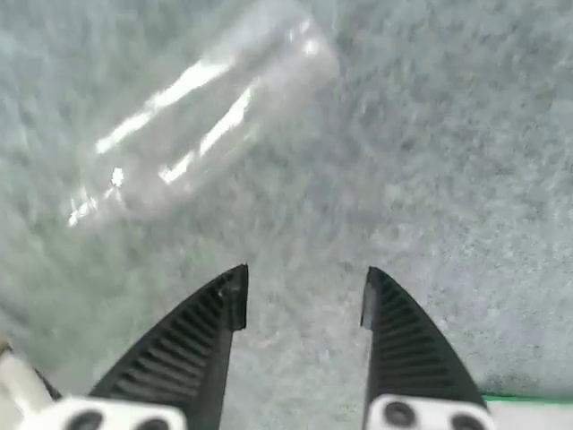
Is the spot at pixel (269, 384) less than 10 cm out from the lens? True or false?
false
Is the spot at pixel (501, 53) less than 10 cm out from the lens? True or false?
false
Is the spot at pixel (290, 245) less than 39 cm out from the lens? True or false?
true
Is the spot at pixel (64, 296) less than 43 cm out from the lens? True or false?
true
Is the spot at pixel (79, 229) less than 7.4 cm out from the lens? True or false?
false
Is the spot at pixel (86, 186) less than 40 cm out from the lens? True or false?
true
